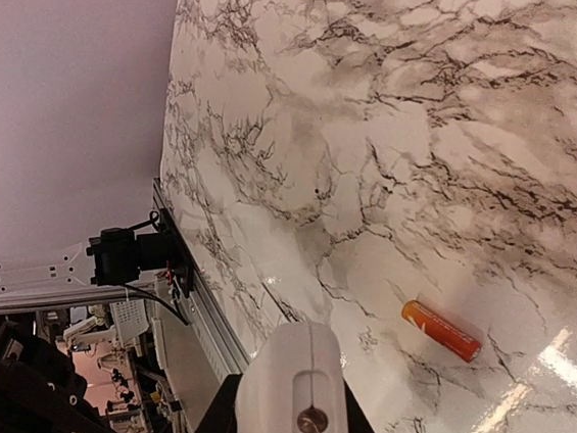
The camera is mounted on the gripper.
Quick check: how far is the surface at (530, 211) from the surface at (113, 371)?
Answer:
Estimated: 4.052 m.
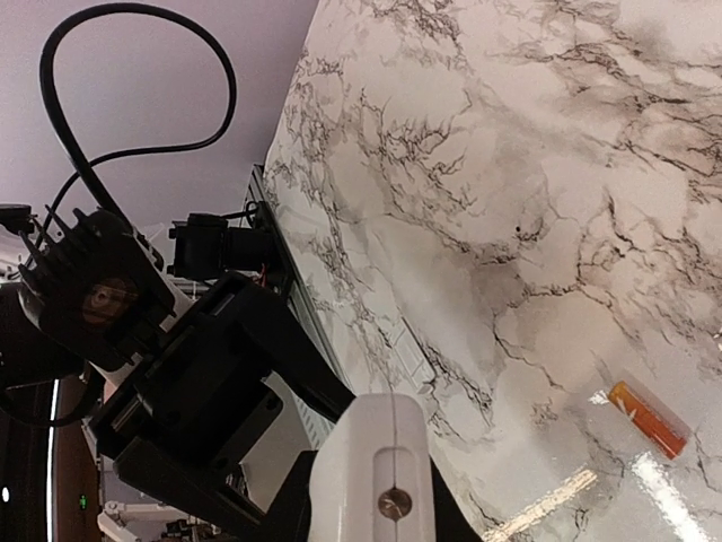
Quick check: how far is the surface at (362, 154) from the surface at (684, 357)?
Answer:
Estimated: 0.303 m.
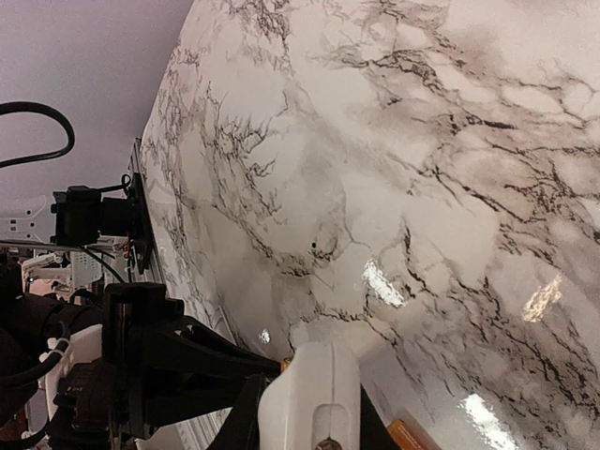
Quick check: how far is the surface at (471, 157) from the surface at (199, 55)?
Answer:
Estimated: 0.357 m.
